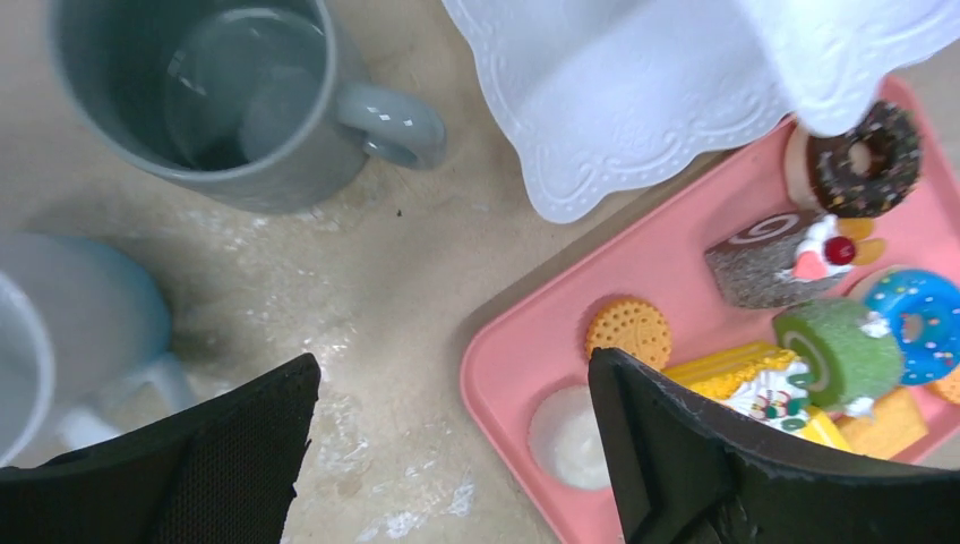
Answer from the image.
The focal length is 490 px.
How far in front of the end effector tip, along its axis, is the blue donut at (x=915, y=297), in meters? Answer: ~0.087 meters
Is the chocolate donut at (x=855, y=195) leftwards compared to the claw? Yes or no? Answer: No
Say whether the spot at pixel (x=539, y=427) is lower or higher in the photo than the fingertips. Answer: Lower
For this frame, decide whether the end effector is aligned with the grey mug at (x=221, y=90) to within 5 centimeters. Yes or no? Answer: No
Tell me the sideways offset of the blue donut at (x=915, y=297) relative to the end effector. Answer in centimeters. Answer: Right: 24.2 centimeters
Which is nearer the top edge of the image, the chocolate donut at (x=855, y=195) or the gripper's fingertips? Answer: The chocolate donut at (x=855, y=195)
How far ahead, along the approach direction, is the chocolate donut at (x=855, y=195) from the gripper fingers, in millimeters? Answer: ~119 millimeters
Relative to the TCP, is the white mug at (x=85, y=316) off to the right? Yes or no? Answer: No
